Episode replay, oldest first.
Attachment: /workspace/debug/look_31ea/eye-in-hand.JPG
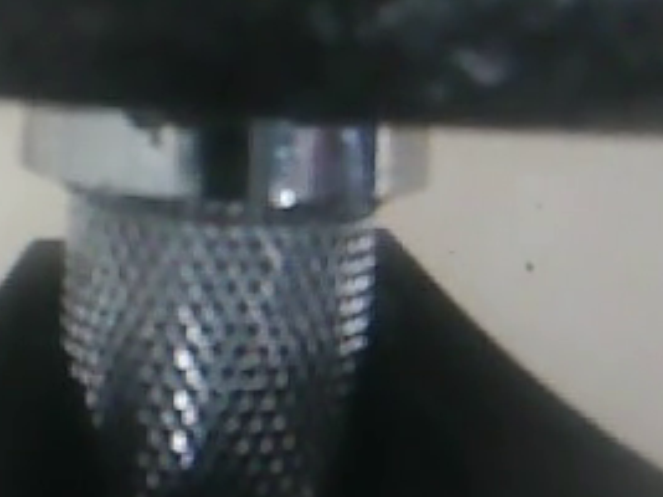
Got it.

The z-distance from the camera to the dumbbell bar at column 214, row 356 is 9.0 cm.
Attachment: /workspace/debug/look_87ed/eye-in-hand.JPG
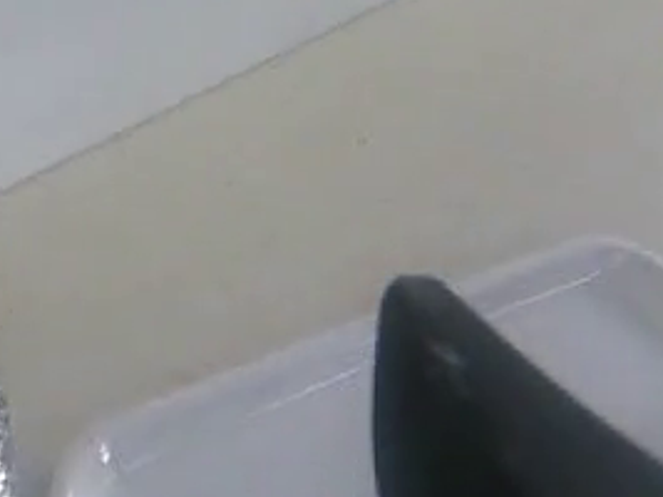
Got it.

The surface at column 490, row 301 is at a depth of 46.9 cm.
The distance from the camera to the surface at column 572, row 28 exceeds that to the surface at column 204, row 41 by 11.1 cm.
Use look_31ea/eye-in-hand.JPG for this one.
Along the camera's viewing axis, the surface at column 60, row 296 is 10.1 cm out.
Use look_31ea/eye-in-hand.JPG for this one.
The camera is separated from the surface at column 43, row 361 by 9.5 cm.
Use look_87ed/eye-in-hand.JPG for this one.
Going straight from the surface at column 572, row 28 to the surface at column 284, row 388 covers 26.5 cm.
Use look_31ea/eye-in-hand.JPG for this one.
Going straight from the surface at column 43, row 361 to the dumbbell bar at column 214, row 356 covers 1.4 cm.
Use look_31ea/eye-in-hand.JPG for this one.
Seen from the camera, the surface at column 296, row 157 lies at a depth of 8.9 cm.
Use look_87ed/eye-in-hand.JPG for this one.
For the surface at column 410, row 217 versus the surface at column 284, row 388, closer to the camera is the surface at column 284, row 388.
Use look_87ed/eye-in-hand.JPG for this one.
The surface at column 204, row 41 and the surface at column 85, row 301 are 12.2 cm apart.
